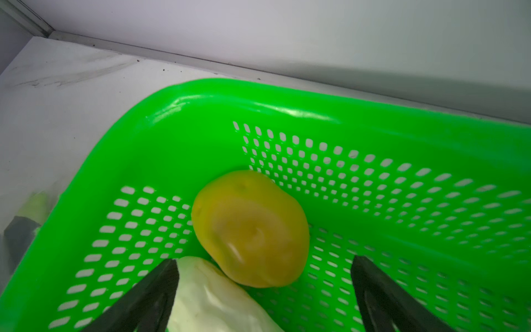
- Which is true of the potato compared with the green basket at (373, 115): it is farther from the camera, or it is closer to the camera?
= farther
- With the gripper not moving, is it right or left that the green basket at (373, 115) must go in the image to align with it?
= left
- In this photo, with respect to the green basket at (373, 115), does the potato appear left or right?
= left
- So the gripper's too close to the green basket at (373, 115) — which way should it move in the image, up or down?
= down
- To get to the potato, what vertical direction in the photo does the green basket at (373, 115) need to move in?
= down
